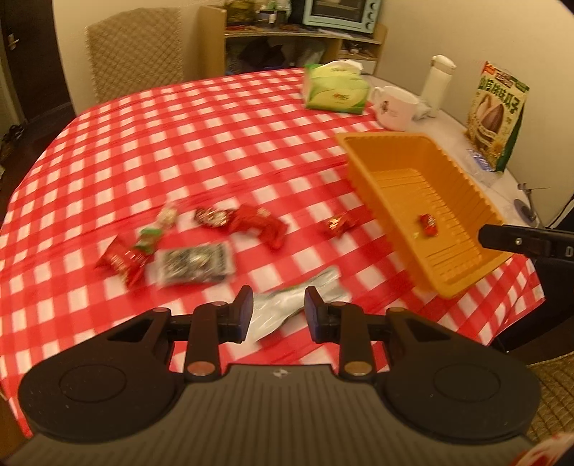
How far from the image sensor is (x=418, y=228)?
361mm

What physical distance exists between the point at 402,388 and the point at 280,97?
0.623 m

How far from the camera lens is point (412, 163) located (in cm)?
44.7

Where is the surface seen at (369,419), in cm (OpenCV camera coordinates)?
(1.8, 3.9, 4.2)

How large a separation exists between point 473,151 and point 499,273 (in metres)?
0.329

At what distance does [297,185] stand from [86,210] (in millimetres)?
318

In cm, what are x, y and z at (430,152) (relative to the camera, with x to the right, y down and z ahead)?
(27.4, -13.6, 41.9)

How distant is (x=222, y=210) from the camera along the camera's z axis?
0.321 meters

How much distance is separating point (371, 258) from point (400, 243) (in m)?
0.041

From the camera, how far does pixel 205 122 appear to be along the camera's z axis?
0.474 meters

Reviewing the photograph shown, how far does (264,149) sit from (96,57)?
0.993 metres

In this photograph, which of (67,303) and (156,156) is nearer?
(67,303)

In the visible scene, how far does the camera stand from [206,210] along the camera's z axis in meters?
0.324

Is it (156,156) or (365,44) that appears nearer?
(156,156)

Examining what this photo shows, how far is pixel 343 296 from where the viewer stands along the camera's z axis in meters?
0.267

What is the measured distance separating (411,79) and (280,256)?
1319mm

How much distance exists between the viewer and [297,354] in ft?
0.784

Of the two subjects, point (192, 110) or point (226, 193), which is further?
point (192, 110)

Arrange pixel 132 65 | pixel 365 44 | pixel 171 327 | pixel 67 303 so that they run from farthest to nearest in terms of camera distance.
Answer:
pixel 365 44
pixel 132 65
pixel 67 303
pixel 171 327

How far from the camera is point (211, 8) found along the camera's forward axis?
0.835 metres

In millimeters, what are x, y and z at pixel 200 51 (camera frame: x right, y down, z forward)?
(-414, -910, 1132)

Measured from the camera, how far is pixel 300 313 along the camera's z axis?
0.268m

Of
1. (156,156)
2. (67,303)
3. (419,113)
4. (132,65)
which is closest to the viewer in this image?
(67,303)
